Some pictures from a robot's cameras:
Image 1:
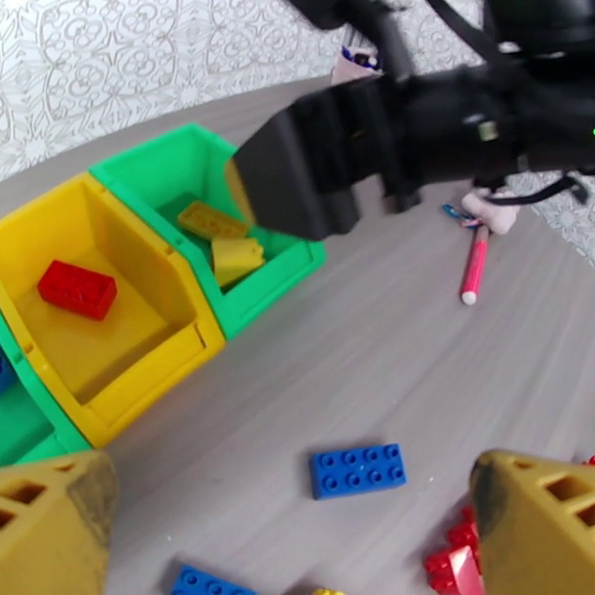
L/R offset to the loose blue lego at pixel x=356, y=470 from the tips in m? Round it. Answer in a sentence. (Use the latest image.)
Laterally, the loose blue lego at pixel x=356, y=470 lies away from the gripper tips by 0.05 m to the right.
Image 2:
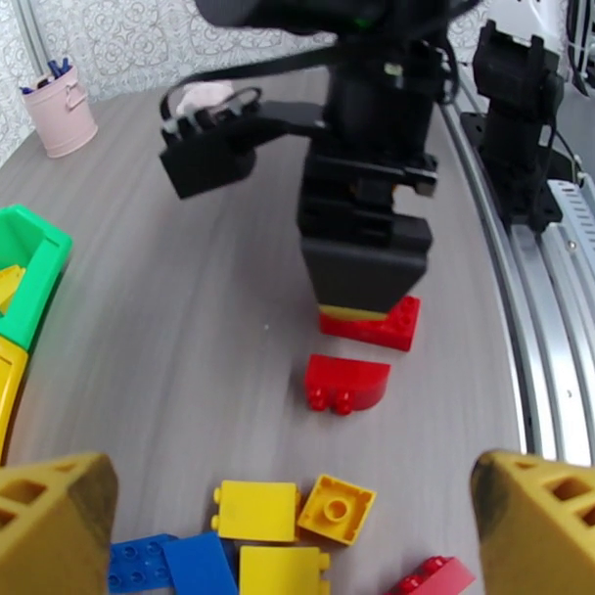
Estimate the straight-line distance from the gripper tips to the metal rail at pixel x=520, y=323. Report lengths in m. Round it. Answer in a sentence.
Distance from the claw tips to the metal rail at pixel x=520, y=323 is estimated at 0.24 m.
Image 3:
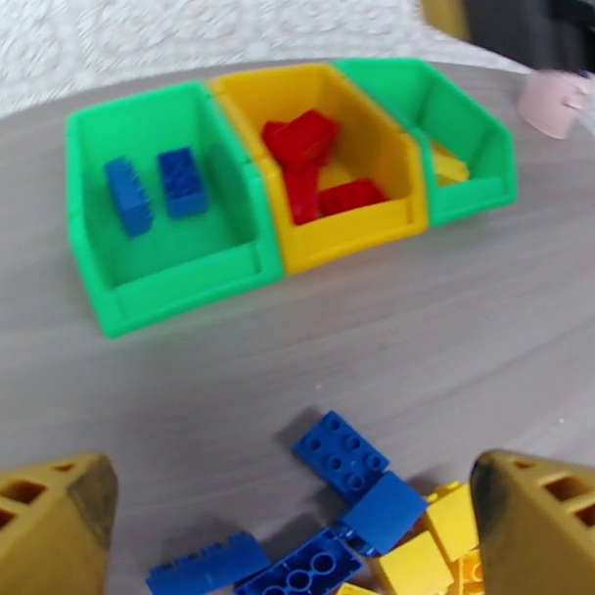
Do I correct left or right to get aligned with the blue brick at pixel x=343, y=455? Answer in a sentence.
The lateral correction needed for the blue brick at pixel x=343, y=455 is to the right.
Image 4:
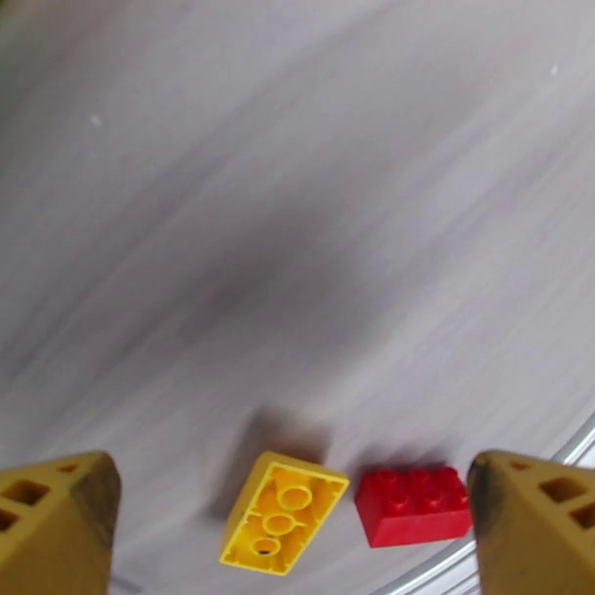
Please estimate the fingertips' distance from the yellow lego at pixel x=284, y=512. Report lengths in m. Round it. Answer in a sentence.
The distance from the fingertips to the yellow lego at pixel x=284, y=512 is 0.06 m.
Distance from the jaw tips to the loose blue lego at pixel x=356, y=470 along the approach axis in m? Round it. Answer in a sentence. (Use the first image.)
The forward offset of the loose blue lego at pixel x=356, y=470 from the gripper's fingertips along the approach axis is 0.11 m.
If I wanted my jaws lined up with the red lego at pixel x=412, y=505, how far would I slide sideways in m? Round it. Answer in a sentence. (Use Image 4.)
To line the gripper up with the red lego at pixel x=412, y=505, it needs to move 0.05 m to the right.
